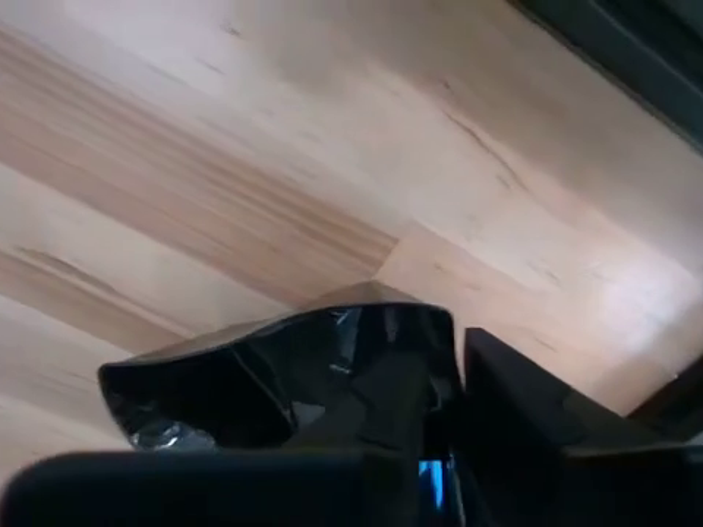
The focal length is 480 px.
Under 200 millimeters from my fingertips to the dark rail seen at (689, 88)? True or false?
True.
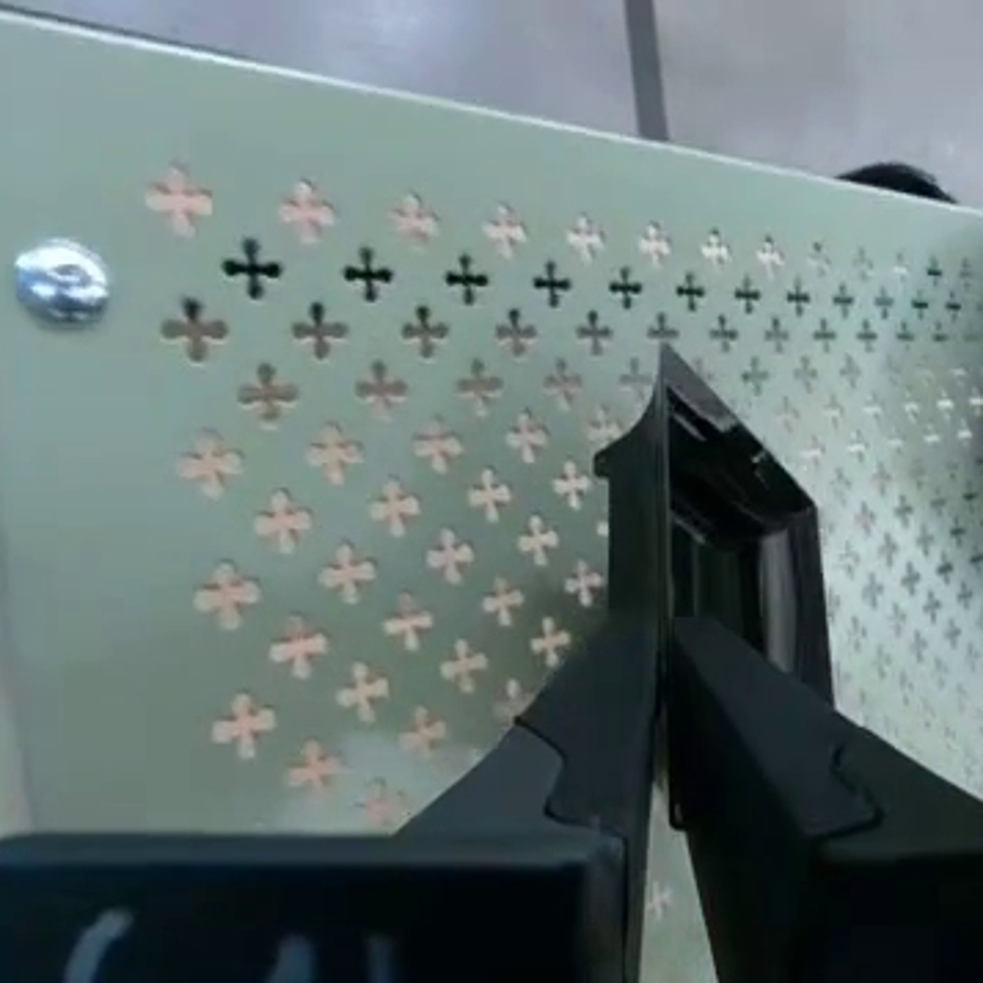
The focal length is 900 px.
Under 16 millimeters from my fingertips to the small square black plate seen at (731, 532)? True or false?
False.
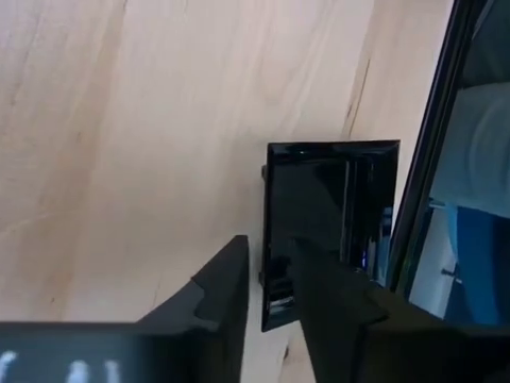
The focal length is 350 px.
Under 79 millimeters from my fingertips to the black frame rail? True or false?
False.
